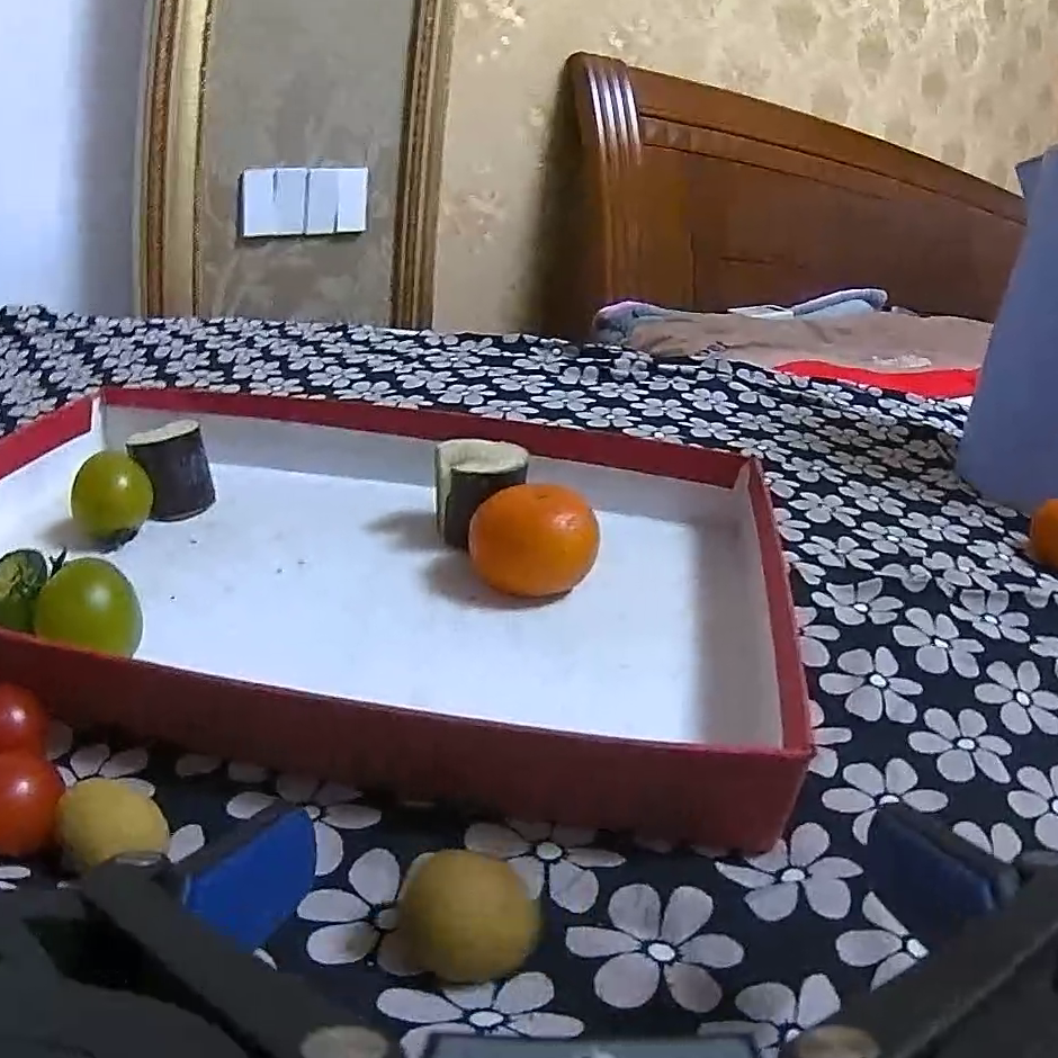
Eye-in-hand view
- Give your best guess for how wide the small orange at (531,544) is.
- The small orange at (531,544) is roughly 4.5 centimetres across.
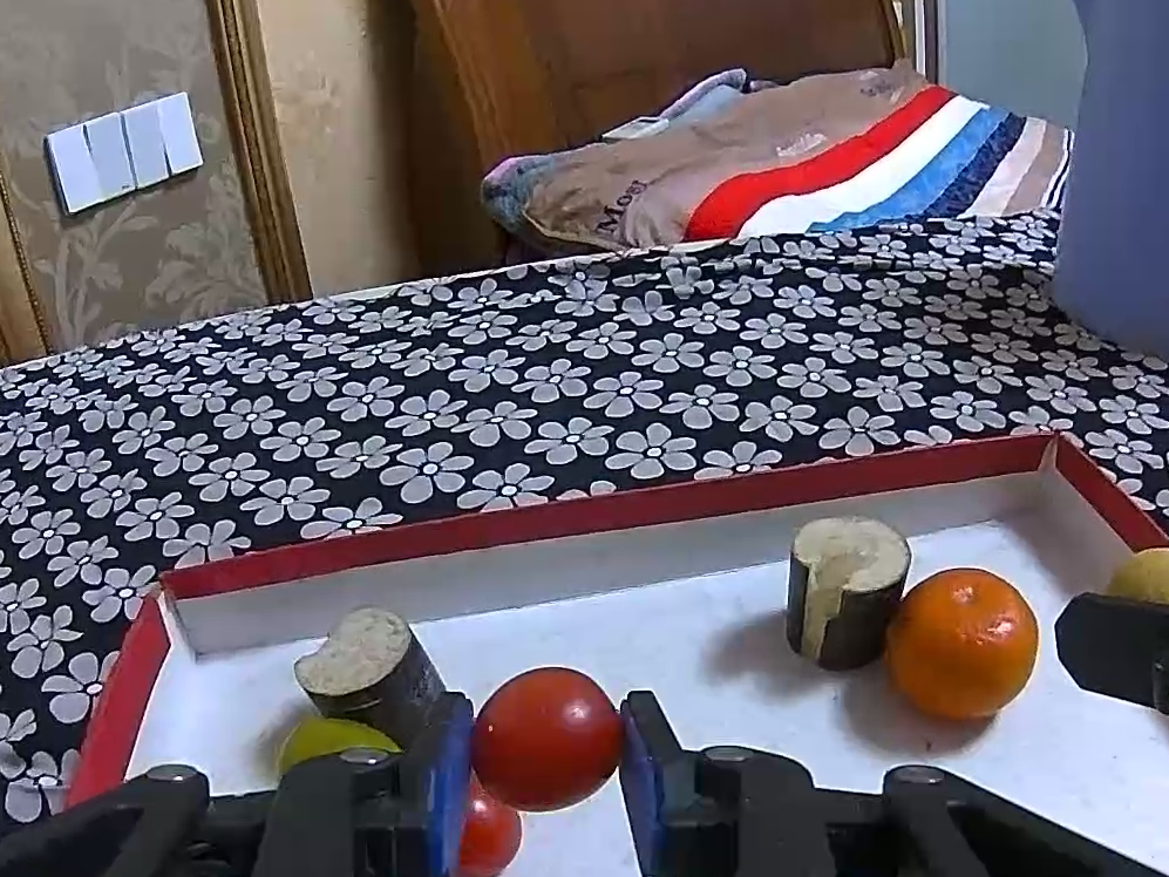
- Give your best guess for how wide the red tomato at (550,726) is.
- The red tomato at (550,726) is roughly 2.5 centimetres across.
